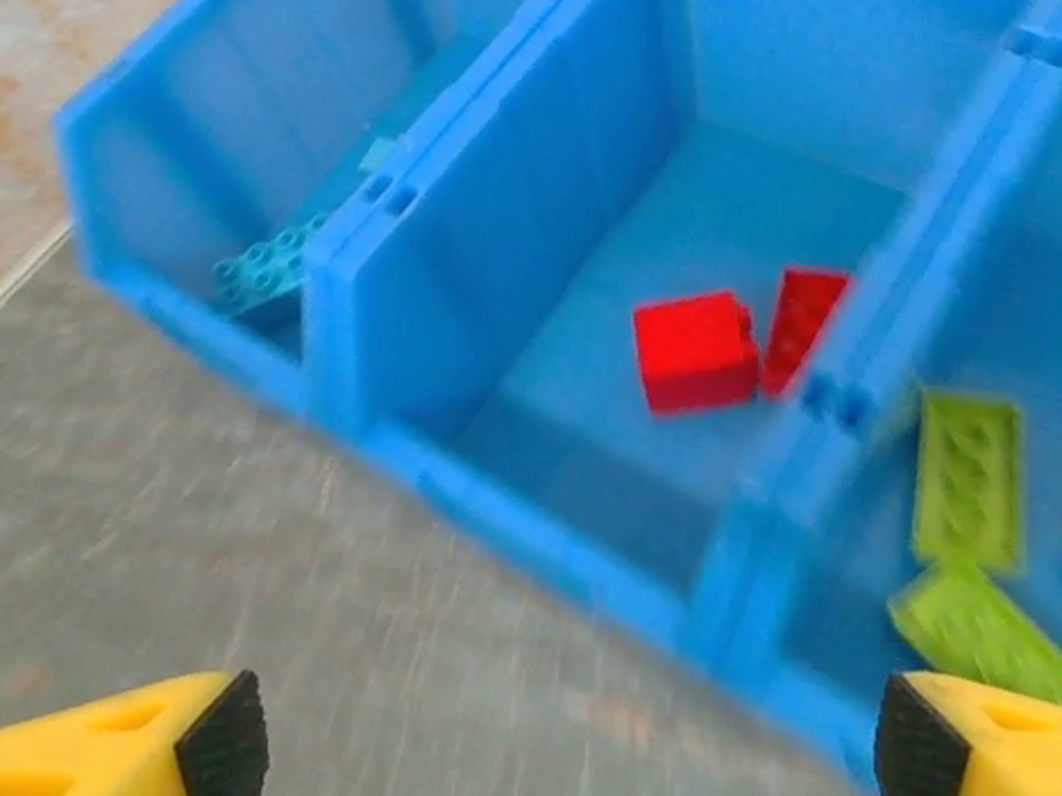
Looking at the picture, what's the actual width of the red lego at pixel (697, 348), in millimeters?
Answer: 43 millimeters
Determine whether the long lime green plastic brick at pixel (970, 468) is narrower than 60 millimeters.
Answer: Yep
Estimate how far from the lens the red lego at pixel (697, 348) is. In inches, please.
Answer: 12.8 inches
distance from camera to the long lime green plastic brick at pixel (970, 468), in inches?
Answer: 11.8 inches
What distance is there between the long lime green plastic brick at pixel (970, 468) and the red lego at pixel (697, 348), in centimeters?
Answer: 10.1 centimeters
